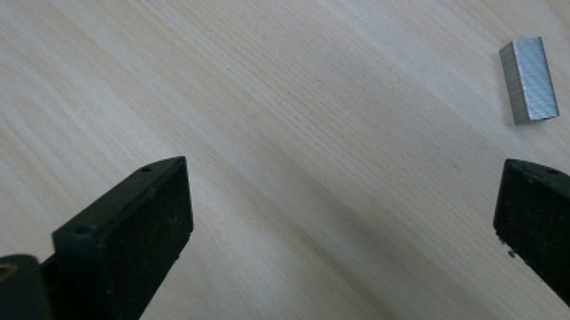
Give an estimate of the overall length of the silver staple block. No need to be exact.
That's around 3 centimetres.
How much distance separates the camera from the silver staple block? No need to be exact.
About 13 centimetres.
